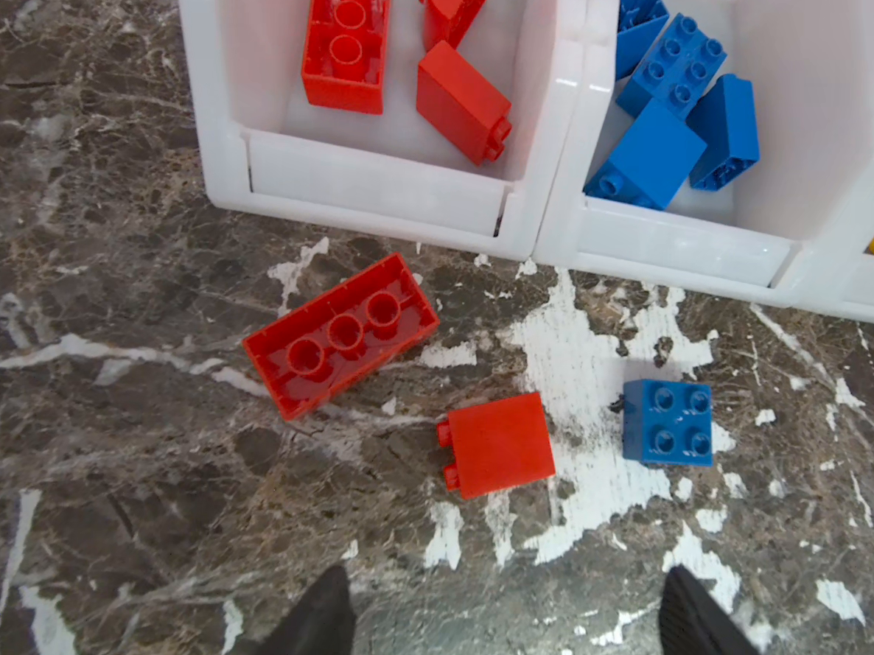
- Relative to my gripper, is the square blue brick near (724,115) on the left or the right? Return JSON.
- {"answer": "right"}
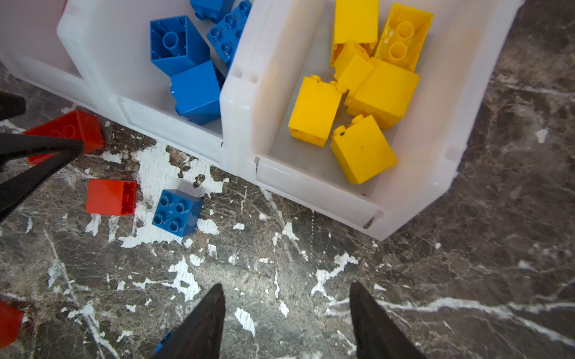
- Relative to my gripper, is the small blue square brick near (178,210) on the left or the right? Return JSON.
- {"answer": "left"}
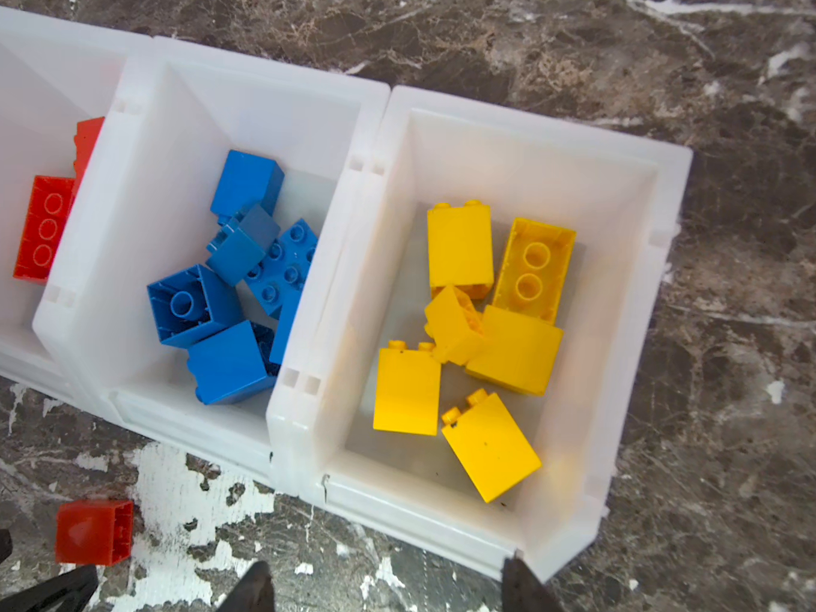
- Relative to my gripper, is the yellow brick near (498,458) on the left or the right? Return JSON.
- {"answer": "right"}
